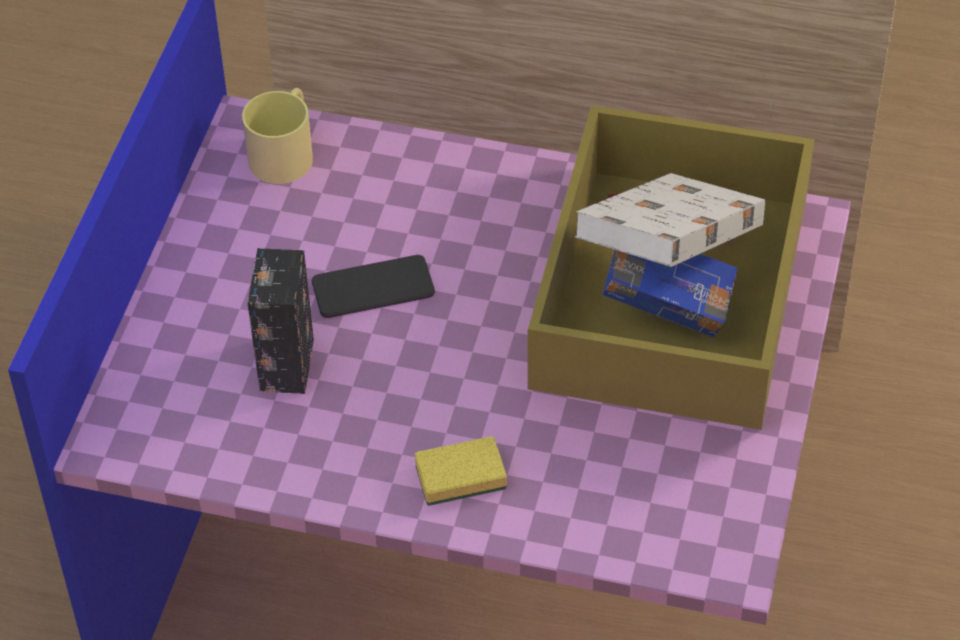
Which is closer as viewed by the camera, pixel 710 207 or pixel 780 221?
pixel 710 207

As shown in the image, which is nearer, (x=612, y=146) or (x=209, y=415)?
(x=209, y=415)

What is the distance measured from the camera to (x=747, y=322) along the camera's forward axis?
3.02 meters

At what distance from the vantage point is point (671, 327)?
9.913ft

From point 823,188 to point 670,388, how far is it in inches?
28.78

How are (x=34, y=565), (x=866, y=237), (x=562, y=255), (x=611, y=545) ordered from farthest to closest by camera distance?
(x=866, y=237) > (x=34, y=565) > (x=562, y=255) > (x=611, y=545)

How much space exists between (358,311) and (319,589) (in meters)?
0.62

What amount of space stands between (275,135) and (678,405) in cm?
72.7

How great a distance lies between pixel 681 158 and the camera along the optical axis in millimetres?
3141

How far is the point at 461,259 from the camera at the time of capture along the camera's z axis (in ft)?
10.19

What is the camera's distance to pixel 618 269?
9.636 feet

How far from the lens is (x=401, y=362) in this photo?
299.4 centimetres

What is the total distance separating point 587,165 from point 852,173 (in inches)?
22.01

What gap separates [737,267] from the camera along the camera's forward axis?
10.126 ft

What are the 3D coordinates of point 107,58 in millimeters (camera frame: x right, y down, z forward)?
(-680, -477, 4251)

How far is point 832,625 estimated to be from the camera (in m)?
3.45

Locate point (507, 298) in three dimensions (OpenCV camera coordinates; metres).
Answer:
(0.036, -0.028, 3.061)
